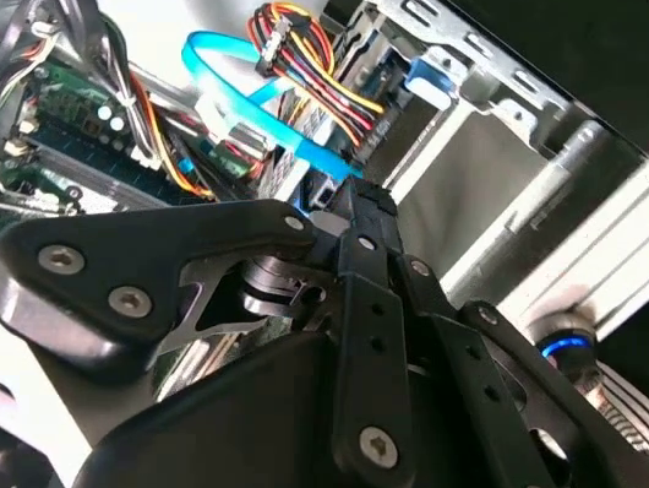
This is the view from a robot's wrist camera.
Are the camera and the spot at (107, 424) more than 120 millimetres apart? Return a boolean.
False

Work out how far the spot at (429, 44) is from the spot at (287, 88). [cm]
11.0 centimetres.

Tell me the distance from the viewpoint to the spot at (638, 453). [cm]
9.3 centimetres.

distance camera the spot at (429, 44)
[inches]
6.5 inches.

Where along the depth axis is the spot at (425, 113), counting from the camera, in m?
0.185 metres.

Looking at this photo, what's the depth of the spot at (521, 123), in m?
0.182 metres.

